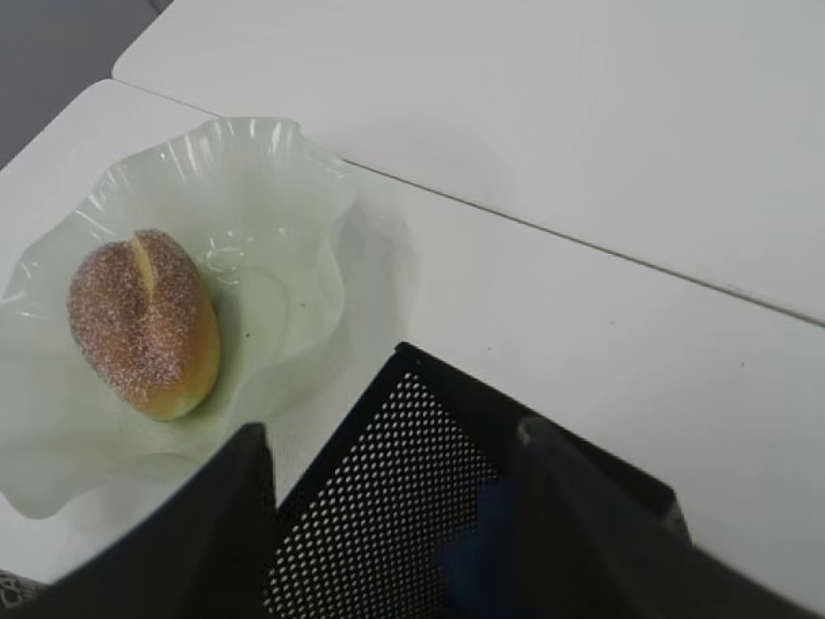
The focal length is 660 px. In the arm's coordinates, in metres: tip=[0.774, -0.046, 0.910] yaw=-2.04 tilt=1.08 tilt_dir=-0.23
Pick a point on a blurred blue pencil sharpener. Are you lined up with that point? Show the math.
Blurred blue pencil sharpener: at (493, 545)
Going straight down, the gripper lands at: (541, 584)
Offset right in the picture ≈ -0.008 m
Offset up in the picture ≈ 0.007 m
Picture right, in the arm's axes = (cos(yaw), sin(yaw)) = (cos(-2.04), sin(-2.04)) = (-0.452, -0.892)
Picture up, in the arm's axes = (-sin(yaw), cos(yaw)) = (0.892, -0.452)
Move = offset right × picture right + offset up × picture up = -0.008 × (-0.452, -0.892) + 0.007 × (0.892, -0.452) = (0.010, 0.004) m
Target = tip + move = (0.774, -0.046) + (0.010, 0.004) = (0.784, -0.042) m
Length of the move = √(0.010² + 0.004²) = 0.011 m
Lined up (within 0.02 m)? 0.011 < 0.02, so yes
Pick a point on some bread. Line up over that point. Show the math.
Bread: at (144, 322)
Going straight down, the gripper lands at: (541, 584)
Offset right in the picture ≈ -0.156 m
Offset up in the picture ≈ 0.118 m
Picture right, in the arm's axes = (cos(yaw), sin(yaw)) = (cos(-2.04), sin(-2.04)) = (-0.452, -0.892)
Picture up, in the arm's axes = (-sin(yaw), cos(yaw)) = (0.892, -0.452)
Move = offset right × picture right + offset up × picture up = -0.156 × (-0.452, -0.892) + 0.118 × (0.892, -0.452) = (0.176, 0.086) m
Target = tip + move = (0.774, -0.046) + (0.176, 0.086) = (0.950, 0.040) m
Length of the move = √(0.176² + 0.086²) = 0.196 m
Lined up already (within 0.02 m)? 0.196 ≥ 0.02, so no
